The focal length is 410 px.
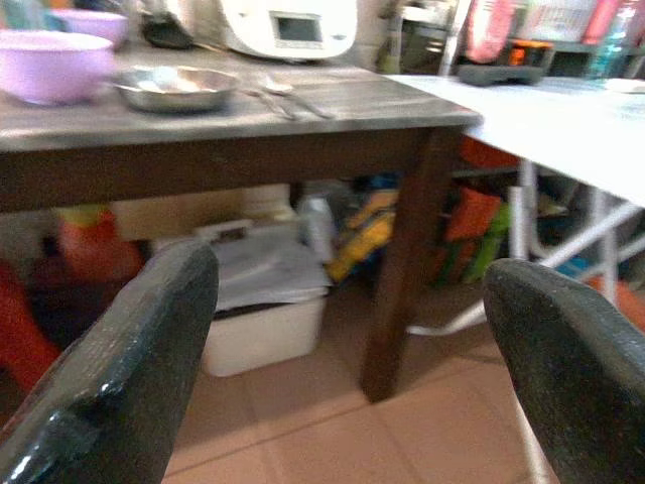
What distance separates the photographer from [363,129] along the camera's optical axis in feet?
1.85

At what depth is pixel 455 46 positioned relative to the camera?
37.82 inches

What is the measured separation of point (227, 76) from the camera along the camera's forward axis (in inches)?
22.62

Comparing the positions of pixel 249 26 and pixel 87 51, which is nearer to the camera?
pixel 87 51

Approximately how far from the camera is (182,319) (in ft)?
0.25

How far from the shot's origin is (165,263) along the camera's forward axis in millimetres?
82

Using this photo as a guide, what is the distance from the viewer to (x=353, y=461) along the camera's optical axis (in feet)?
2.98

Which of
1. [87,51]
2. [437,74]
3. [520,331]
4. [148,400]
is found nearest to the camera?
[148,400]

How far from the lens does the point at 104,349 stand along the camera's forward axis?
0.06 m

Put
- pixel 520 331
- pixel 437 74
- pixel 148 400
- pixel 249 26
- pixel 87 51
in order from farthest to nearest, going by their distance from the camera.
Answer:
pixel 437 74 → pixel 249 26 → pixel 87 51 → pixel 520 331 → pixel 148 400

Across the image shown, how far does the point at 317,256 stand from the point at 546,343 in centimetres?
102.6

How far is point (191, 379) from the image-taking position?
3.28 inches

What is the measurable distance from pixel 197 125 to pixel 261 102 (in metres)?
0.14

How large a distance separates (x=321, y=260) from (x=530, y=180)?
57.8 cm

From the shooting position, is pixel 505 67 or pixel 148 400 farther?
pixel 505 67

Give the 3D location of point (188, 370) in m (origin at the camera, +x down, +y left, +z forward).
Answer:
(0.025, 0.027, 0.079)

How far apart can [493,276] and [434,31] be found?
108.7 centimetres

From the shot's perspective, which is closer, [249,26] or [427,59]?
[249,26]

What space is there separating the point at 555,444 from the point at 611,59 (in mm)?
1357

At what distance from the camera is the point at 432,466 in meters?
0.91

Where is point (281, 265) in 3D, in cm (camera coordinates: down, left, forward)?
(6.0, 11.2, 103.3)

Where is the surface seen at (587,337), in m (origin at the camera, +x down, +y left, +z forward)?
(0.016, -0.044, 0.068)

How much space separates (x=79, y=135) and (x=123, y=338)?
44.4cm
